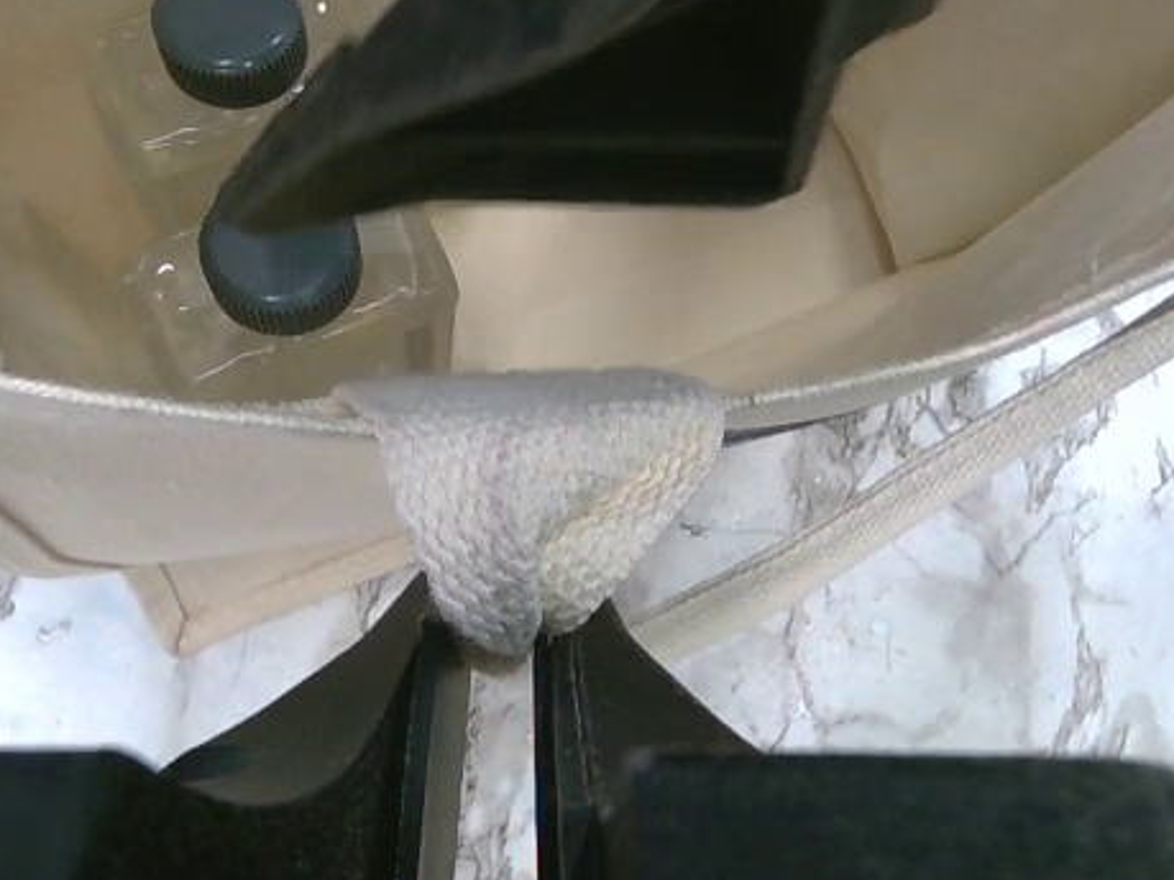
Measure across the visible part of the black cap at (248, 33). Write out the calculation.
Actual span: about 3.5 cm
Opposite edges: (154, 33), (305, 33)
Span in pixels = 305 - 154 = 151 px
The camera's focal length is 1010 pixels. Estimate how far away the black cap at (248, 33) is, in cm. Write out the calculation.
Depth = focal length * actual span / span in pixels = 1010 * 3.5 / 151 = 23.4 cm
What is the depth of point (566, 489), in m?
0.100
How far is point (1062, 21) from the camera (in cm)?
28.6
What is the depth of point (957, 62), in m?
0.335
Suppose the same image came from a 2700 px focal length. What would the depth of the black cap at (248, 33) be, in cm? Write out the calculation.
Depth = focal length * actual span / span in pixels = 2700 * 3.5 / 151 = 62.6 cm
